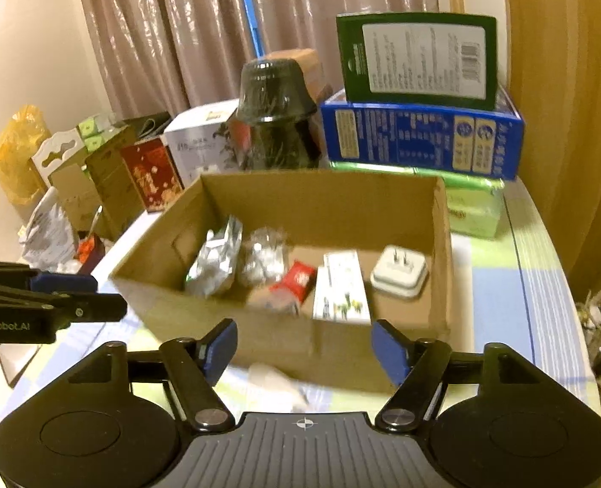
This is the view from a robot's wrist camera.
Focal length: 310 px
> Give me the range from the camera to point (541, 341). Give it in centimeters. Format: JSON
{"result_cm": 28}
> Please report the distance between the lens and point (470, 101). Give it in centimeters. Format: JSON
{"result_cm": 32}
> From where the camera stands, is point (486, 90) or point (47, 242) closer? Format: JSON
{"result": "point (486, 90)"}
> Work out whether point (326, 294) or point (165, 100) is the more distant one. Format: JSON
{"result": "point (165, 100)"}
